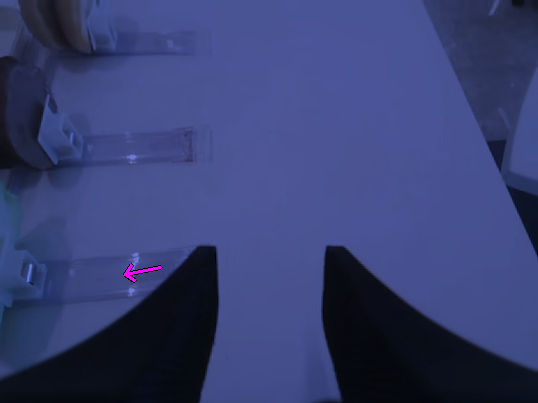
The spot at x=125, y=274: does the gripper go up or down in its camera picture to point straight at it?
down
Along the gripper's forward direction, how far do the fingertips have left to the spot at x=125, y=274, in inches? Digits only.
6.7
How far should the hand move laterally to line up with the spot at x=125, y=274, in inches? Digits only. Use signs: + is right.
-4.4
